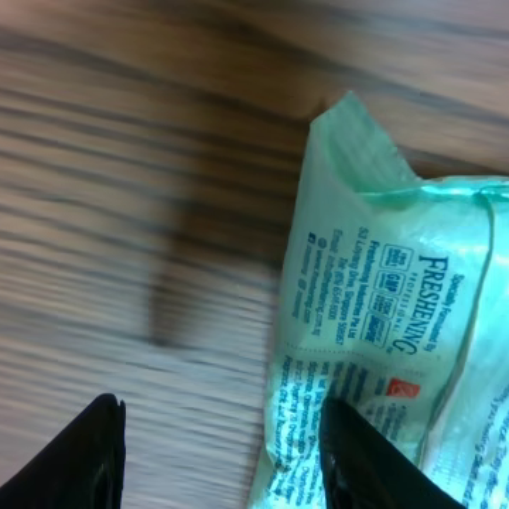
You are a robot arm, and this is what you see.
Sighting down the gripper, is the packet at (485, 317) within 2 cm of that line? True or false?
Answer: false
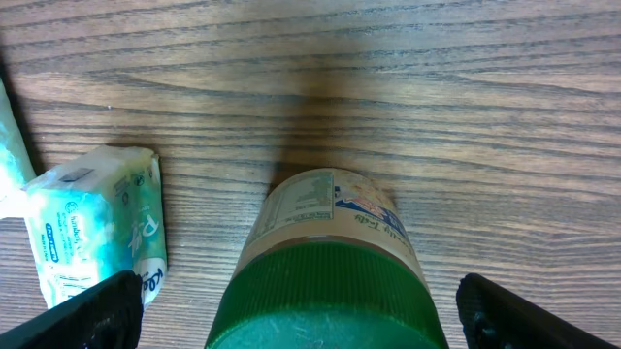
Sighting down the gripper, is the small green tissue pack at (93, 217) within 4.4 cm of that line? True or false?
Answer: false
